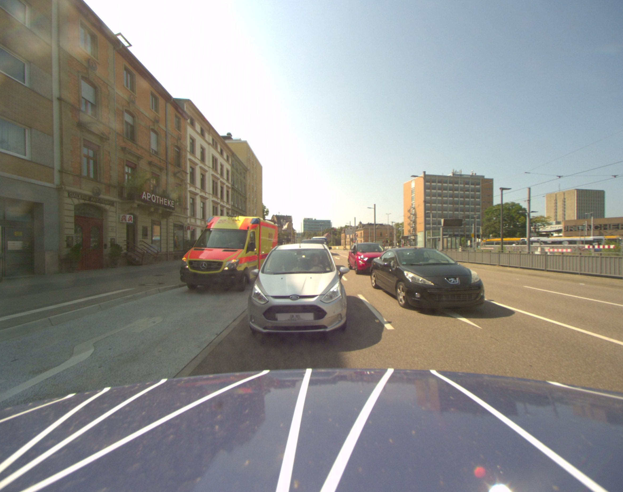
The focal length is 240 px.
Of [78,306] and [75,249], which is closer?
[78,306]

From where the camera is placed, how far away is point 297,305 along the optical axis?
3.67 metres

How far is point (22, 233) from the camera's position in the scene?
11.4 meters

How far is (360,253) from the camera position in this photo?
1260 centimetres

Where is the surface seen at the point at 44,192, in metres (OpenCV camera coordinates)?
(-13.33, -2.66, 11.95)

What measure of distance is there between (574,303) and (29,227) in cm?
2176

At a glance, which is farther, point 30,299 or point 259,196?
point 259,196

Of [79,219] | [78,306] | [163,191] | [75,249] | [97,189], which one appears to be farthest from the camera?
[163,191]

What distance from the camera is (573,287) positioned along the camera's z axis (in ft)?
30.6

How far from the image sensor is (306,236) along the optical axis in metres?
73.7

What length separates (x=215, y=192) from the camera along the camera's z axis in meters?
32.6

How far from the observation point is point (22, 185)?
11.0 meters

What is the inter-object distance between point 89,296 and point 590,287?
56.5ft

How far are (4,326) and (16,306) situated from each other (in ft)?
8.02

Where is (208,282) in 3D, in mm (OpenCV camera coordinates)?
(-3096, 1104, 7180)

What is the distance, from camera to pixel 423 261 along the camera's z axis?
688cm

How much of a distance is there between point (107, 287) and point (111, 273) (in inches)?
241

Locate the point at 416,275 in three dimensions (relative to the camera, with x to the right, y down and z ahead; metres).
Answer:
(2.35, 0.66, 5.44)

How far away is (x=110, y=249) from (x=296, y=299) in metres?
17.3

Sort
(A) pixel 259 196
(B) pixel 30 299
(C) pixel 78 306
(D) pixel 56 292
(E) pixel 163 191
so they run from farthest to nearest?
1. (A) pixel 259 196
2. (E) pixel 163 191
3. (D) pixel 56 292
4. (B) pixel 30 299
5. (C) pixel 78 306

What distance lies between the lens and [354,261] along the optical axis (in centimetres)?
1271

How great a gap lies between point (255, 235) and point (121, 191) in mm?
13513

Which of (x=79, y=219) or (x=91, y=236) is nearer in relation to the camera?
(x=79, y=219)
